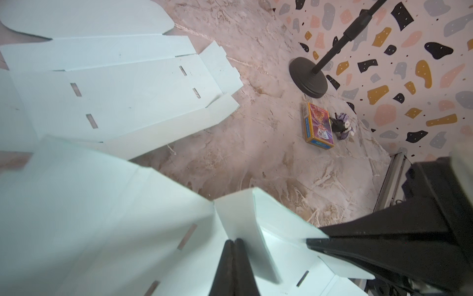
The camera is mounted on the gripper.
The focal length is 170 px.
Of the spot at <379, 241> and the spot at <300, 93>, the spot at <300, 93> is lower.
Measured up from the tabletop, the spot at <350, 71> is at 2.7 centimetres.
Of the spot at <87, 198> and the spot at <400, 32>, the spot at <87, 198> is lower.
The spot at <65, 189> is 12.3 centimetres above the tabletop.
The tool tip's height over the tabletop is 11.7 centimetres.
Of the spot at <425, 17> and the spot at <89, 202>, the spot at <425, 17> is higher.
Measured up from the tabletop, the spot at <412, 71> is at 12.1 centimetres.
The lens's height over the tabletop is 21.5 centimetres.
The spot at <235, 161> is 0.0 centimetres above the tabletop.
